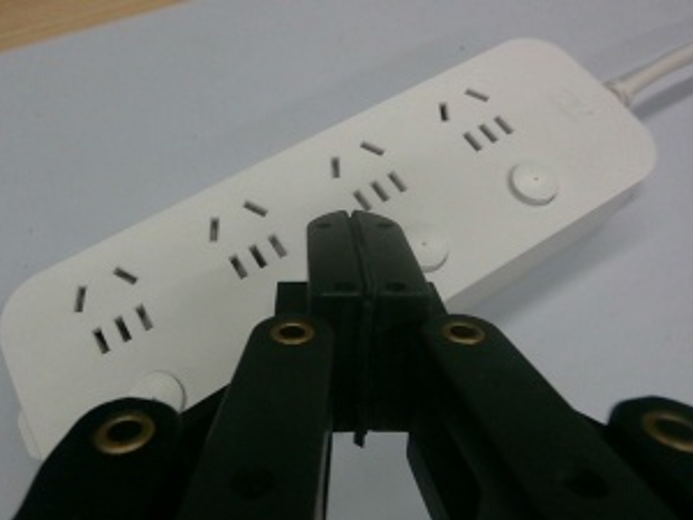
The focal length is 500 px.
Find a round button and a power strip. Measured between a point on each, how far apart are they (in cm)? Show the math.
Round button: at (430, 246), depth ≈ 14.2 cm
Power strip: at (287, 220), depth ≈ 14.7 cm
Difference in the image plane ≈ 4.2 cm
Depth difference = 14.7 − 14.2 = 0.5 cm
Total distance = √(difference in the image plane² + depth difference²) = √(4.2² + 0.5²) = 4.2 cm
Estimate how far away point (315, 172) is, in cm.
15.4
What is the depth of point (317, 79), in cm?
21.1
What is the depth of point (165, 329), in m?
0.135
